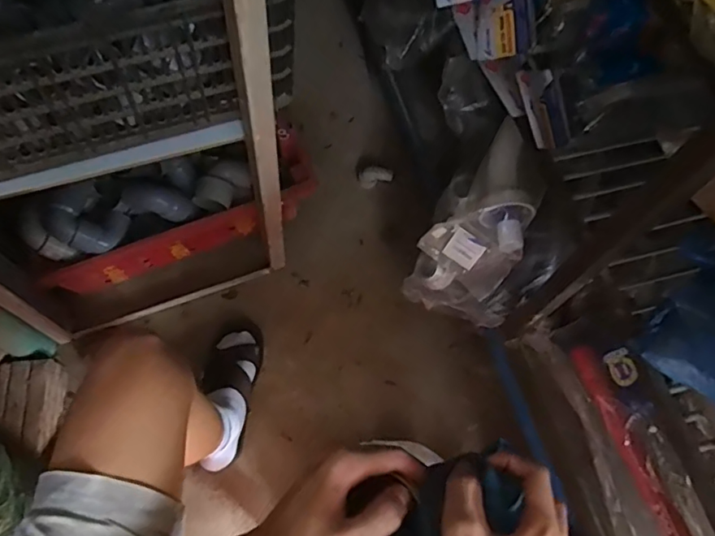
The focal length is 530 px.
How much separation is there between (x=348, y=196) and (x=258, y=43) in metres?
0.607

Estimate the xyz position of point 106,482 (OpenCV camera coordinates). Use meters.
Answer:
(-0.183, 0.157, 0.378)

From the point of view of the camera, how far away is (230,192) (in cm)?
93.9

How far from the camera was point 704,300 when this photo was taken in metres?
0.525

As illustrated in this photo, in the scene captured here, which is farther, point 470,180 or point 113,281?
point 113,281

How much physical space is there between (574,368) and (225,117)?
0.617m

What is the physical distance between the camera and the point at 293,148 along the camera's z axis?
1016 millimetres

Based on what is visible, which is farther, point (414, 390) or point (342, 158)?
point (342, 158)

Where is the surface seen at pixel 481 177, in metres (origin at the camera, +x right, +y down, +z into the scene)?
(0.187, -0.137, 0.818)

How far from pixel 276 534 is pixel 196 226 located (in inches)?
26.44

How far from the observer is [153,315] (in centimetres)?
101.2

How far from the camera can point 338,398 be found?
0.981 m

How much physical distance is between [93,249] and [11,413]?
31.2 cm

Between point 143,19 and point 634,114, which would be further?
point 634,114

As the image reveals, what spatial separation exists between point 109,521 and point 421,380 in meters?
0.695

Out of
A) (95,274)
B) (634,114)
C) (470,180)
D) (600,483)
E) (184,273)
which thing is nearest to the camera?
(634,114)

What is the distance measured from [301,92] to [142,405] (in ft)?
3.270

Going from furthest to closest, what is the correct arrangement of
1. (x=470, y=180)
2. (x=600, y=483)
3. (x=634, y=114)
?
(x=470, y=180) → (x=600, y=483) → (x=634, y=114)

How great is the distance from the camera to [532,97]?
0.689 metres

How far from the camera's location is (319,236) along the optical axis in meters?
1.082

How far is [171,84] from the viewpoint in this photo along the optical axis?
0.687 m

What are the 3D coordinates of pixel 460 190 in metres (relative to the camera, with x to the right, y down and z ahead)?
(0.160, -0.122, 0.846)

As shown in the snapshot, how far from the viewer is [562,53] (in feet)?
2.371
